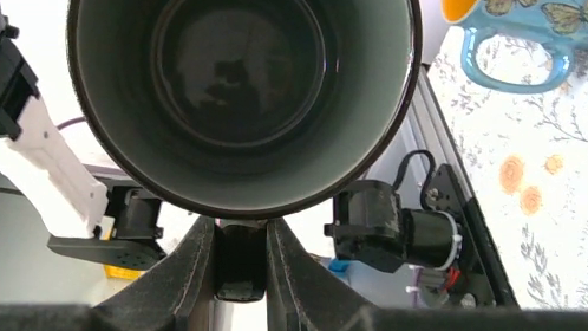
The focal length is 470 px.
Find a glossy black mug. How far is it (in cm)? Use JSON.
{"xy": [245, 38], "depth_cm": 15.7}
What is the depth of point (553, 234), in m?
0.37
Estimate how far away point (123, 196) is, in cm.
55.6
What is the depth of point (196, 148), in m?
0.16
